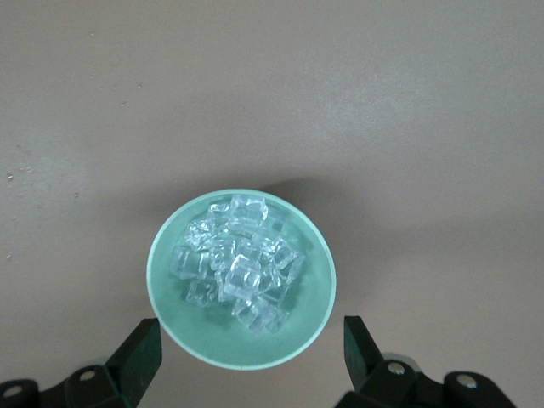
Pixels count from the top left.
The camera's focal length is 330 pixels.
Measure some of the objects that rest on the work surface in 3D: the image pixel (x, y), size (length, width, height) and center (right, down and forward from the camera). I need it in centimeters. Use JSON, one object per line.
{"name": "green bowl", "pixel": [212, 336], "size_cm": [13.3, 13.3, 5.2], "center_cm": [-2.1, 5.3, 25.9]}

